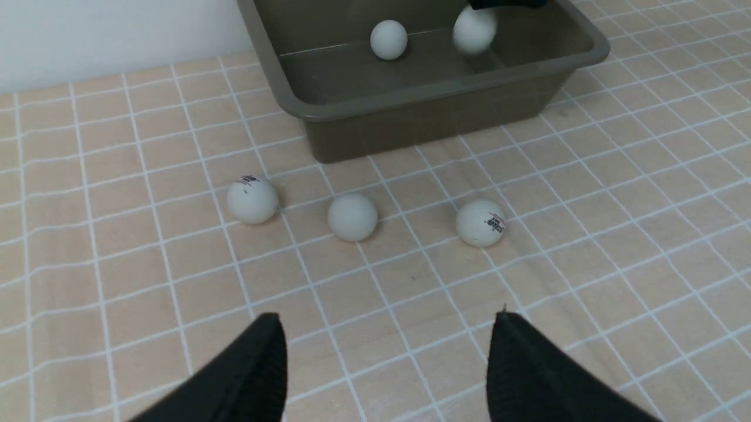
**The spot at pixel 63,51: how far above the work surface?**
about 0.03 m

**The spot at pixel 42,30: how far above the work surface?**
about 0.05 m

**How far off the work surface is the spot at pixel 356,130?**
about 0.05 m

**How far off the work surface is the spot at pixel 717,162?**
about 0.00 m

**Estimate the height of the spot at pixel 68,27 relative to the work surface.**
about 0.05 m

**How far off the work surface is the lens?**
about 0.36 m

